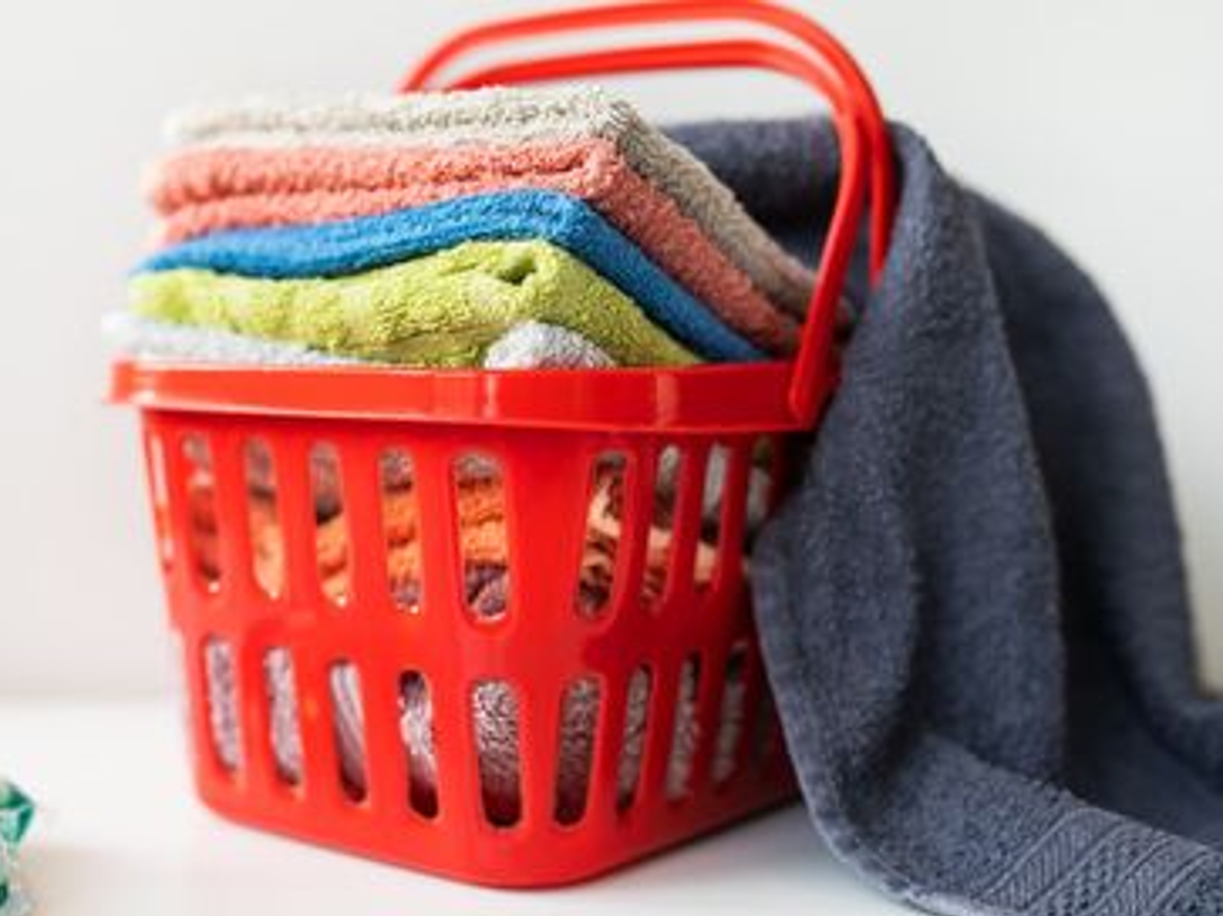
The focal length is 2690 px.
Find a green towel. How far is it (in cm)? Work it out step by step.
Pixel: (416, 304)
Endpoints: (133, 298), (692, 358)
Apparent span = √((692 − 133)² + (358 − 298)²) = 562 px
Physical span ≈ 13.1 cm
Depth = focal length × physical span / apparent span = 2690 × 13.1 / 562 = 62.7 cm
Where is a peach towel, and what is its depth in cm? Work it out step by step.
Pixel: (459, 173)
Endpoints: (163, 166), (796, 321)
Apparent span = √((796 − 163)² + (321 − 166)²) = 652 px
Physical span ≈ 16.0 cm
Depth = focal length × physical span / apparent span = 2690 × 16.0 / 652 = 66.0 cm
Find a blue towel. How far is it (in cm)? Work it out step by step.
Pixel: (456, 230)
Endpoints: (153, 257), (759, 351)
Apparent span = √((759 − 153)² + (351 − 257)²) = 613 px
Physical span ≈ 14.6 cm
Depth = focal length × physical span / apparent span = 2690 × 14.6 / 613 = 64.1 cm
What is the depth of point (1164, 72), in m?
0.801
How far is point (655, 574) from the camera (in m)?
0.668
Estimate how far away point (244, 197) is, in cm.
68.7
